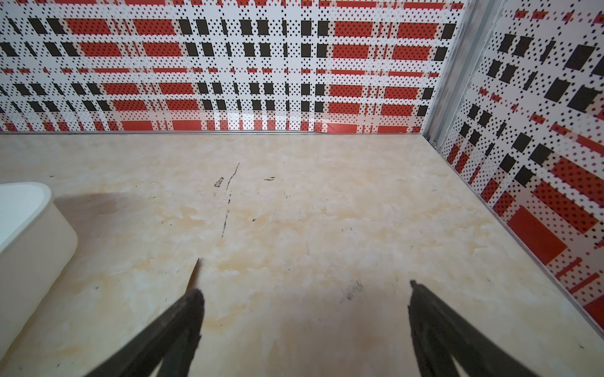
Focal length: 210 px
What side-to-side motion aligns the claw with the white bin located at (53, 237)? Left: 8.9 inches.
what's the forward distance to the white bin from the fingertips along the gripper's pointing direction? Around 3.6 inches.
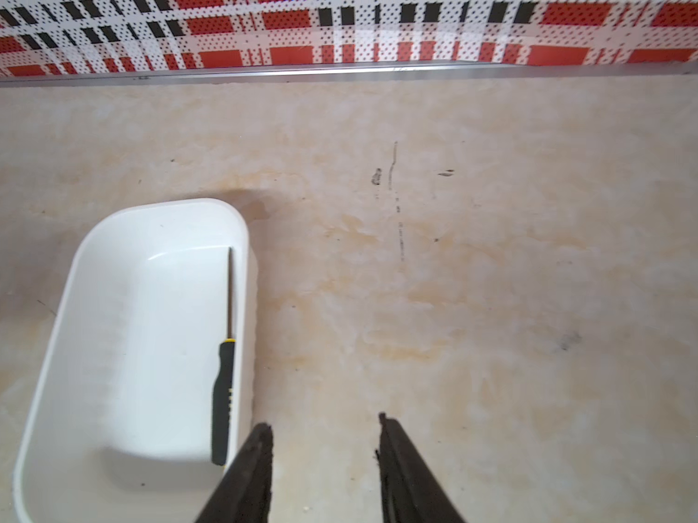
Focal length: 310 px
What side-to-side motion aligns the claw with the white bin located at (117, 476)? Left: 6.9 inches.
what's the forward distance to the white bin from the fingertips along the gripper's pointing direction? Around 4.2 inches.
